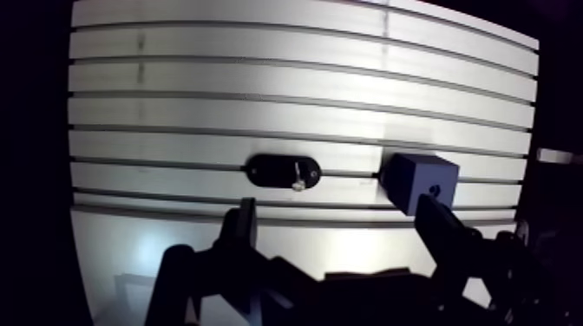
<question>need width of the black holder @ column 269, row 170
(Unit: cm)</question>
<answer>4.5cm, roughly.</answer>
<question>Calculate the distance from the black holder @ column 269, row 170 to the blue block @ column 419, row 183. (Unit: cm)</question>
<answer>20.5cm or so.</answer>
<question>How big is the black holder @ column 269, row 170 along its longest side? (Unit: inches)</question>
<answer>Roughly 4.5in at its longest.</answer>
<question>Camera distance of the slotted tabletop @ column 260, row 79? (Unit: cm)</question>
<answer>Somewhere near 44.0cm.</answer>
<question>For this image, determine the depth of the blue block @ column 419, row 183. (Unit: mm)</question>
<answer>It's about 417mm away.</answer>
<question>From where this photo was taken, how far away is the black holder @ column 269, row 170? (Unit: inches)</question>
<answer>Around 18.0in.</answer>
